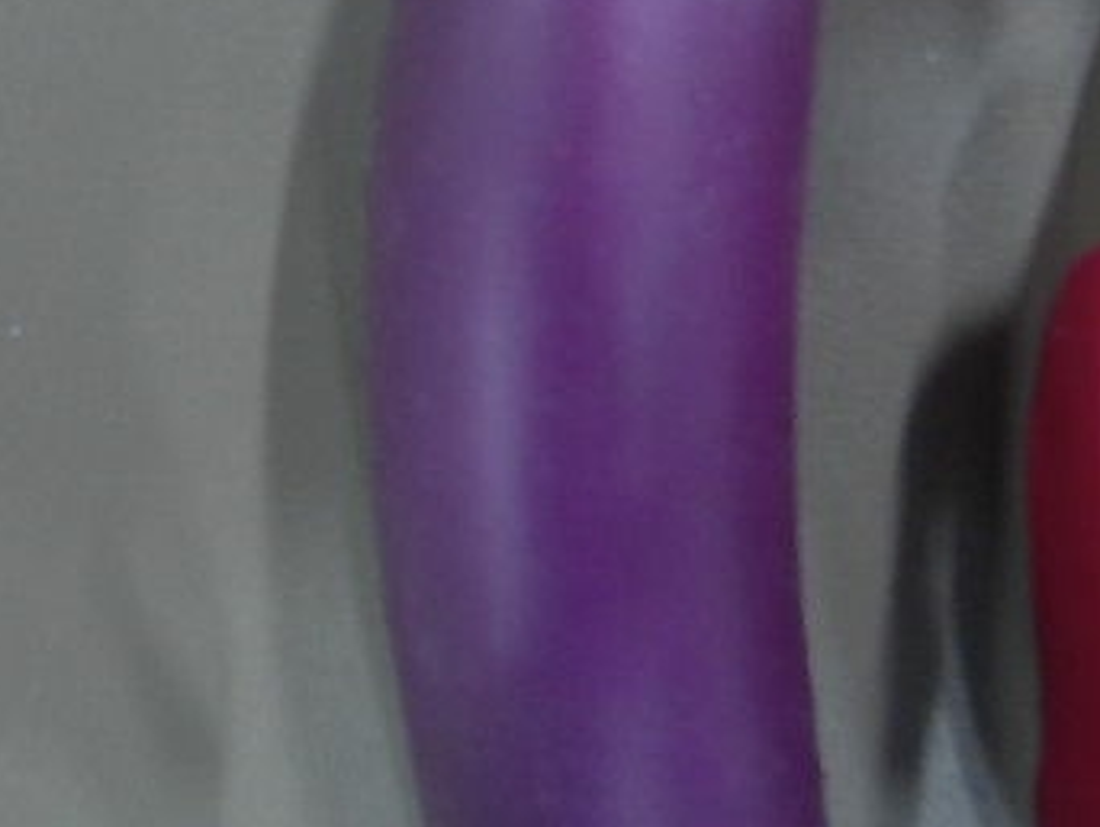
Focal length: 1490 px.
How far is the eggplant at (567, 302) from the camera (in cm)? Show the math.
Actual span ~ 3.8 cm
Edges: (371, 306), (796, 298)
Span in pixels = sqrt((796 - 371)**2 + (306 - 298)**2) = 425 px
Depth = focal length * actual span / span in pixels = 1490 * 3.8 / 425 = 13.3 cm
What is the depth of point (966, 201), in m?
0.160
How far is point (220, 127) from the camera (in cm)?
16.0
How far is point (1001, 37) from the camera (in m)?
0.158
